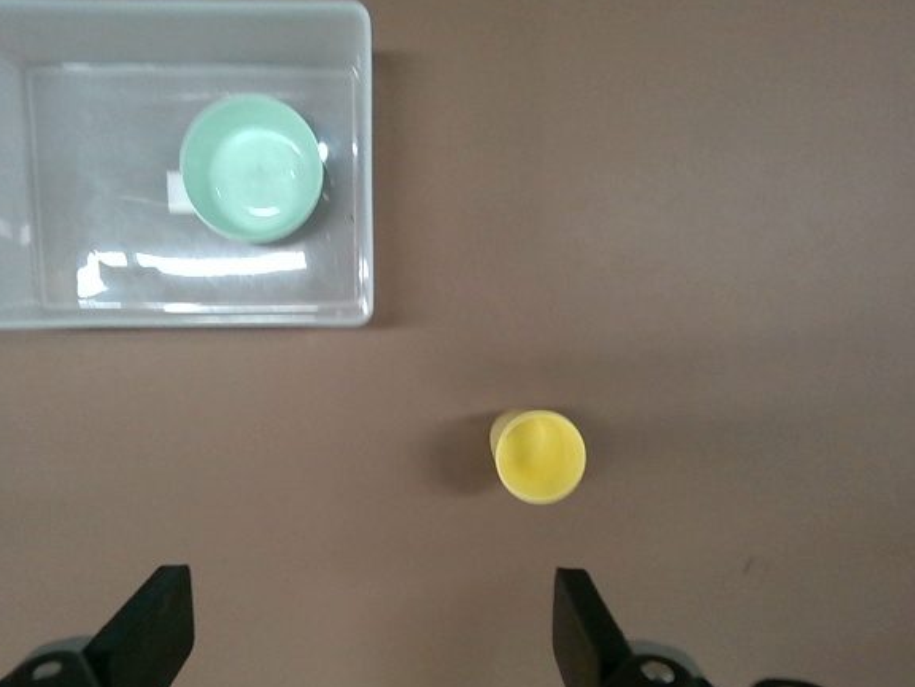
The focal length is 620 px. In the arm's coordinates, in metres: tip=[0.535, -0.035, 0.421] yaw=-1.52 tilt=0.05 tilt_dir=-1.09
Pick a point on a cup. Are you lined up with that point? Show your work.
Cup: pixel (539, 449)
Spot straight below the gripper: (381, 408)
Gap right in the image: about 0.143 m
Gap up in the image: about -0.037 m
Image right, in the arm's axes = (cos(yaw), sin(yaw)) = (cos(-1.52), sin(-1.52)) = (0.051, -0.999)
Image up, in the arm's axes = (-sin(yaw), cos(yaw)) = (0.999, 0.051)
Move = gap right * image right + gap up * image up = 0.143 * (0.051, -0.999) + (-0.037) * (0.999, 0.051) = (-0.030, -0.145) m
Goal = tip + move = (0.535, -0.035) + (-0.030, -0.145) = (0.505, -0.180) m
Distance to move = sqrt((-0.030)^2 + (-0.145)^2) = 0.148 m
Lined up (within 0.02 m)? 0.148 >= 0.02, so no
